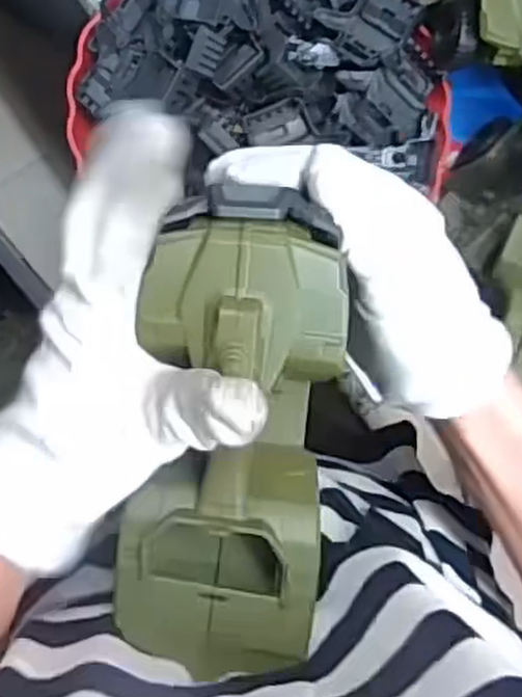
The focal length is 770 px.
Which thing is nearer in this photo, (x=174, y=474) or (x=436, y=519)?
(x=174, y=474)

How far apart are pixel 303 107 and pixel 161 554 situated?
0.952 feet

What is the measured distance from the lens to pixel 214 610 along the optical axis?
31.5 centimetres

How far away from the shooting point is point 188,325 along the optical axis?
291mm

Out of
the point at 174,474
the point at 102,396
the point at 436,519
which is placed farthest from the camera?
the point at 436,519

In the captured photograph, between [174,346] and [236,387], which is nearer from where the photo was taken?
[236,387]

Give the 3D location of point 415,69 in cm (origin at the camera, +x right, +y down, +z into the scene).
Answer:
(10.0, -18.3, 50.5)

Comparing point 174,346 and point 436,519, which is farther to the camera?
point 436,519

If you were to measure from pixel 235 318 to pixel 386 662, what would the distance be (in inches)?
5.11

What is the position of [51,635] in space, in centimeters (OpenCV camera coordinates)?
(-8.6, 11.5, 32.0)

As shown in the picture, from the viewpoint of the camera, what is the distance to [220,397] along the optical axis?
0.253 m

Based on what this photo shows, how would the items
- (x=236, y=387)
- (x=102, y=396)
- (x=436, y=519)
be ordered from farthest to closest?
1. (x=436, y=519)
2. (x=102, y=396)
3. (x=236, y=387)

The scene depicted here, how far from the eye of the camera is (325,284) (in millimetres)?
293

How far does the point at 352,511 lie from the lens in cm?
41.3

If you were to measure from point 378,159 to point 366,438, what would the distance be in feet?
0.596

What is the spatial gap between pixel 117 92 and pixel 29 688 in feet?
1.130

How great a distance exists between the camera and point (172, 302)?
11.52 inches

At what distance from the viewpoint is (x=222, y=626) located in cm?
31.7

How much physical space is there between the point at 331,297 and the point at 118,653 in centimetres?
16.2

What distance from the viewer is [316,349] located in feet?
0.968

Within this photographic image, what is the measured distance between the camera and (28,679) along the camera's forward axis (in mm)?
291

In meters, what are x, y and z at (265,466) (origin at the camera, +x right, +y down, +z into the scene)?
(0.000, 0.047, 0.329)

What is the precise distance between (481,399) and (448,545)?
4.81 inches
